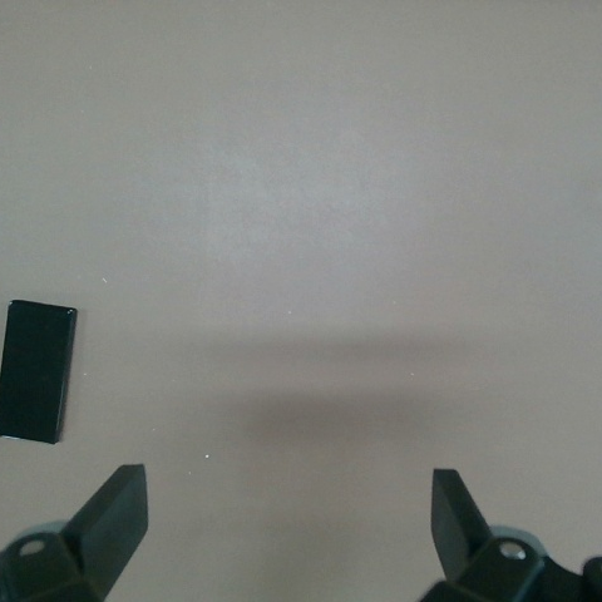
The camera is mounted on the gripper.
distance camera to the phone at pixel (38, 348):
21 in
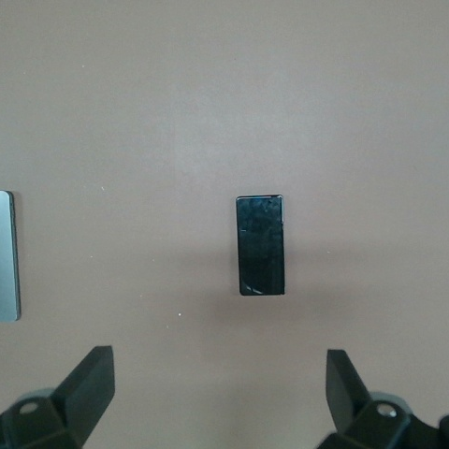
distance camera to the phone at pixel (260, 217):
22 in
